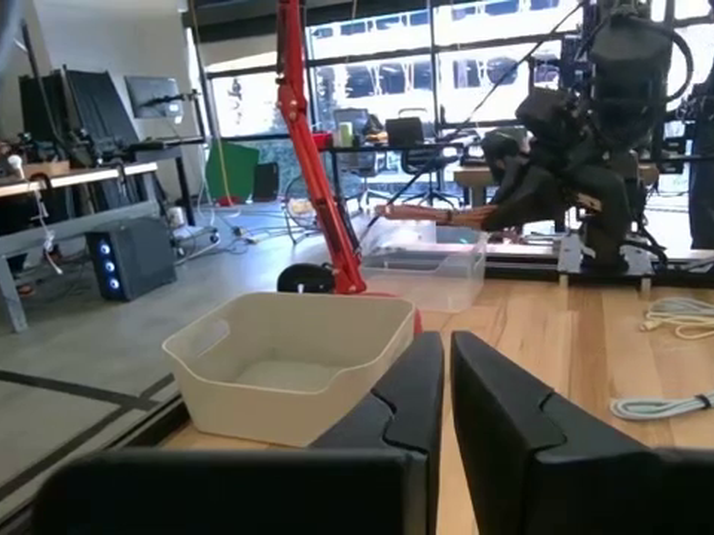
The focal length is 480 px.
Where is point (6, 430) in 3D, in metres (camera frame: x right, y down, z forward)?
(-1.383, 0.648, 2.035)

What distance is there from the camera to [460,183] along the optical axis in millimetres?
1985

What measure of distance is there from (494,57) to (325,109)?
176.3cm

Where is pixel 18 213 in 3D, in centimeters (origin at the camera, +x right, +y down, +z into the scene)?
(-212.4, -34.2, 324.3)

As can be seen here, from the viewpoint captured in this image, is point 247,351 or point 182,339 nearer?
point 182,339

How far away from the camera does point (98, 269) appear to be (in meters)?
3.348

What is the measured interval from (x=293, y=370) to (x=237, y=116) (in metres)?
5.375

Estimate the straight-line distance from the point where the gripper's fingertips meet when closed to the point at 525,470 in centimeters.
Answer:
5.0

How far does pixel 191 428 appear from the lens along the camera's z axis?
0.439 metres

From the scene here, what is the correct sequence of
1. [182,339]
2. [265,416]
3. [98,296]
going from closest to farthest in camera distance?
[265,416] → [182,339] → [98,296]

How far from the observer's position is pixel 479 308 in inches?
24.53

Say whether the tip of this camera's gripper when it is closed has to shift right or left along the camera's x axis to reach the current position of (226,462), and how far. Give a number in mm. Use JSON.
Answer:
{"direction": "left", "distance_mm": 30}

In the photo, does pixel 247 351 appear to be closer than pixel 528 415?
No

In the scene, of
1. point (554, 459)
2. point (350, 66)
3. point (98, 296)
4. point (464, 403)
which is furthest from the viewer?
point (350, 66)

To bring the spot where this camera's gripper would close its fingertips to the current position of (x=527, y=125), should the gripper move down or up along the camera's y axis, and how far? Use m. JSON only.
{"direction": "up", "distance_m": 0.156}

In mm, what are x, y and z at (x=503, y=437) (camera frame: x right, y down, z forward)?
(21, 24, 67)

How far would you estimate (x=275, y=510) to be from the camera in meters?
0.037

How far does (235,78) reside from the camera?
533.7 centimetres

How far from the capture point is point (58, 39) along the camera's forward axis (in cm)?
400.4

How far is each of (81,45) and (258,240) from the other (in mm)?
2088

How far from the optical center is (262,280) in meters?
3.485

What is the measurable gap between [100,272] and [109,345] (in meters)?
0.833

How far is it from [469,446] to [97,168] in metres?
3.816

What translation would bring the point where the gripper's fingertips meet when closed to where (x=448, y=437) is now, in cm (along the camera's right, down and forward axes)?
(5.4, 11.9, 27.8)

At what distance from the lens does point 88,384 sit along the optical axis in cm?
231.5

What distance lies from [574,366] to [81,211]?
3.858 m

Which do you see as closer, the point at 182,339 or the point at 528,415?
the point at 528,415
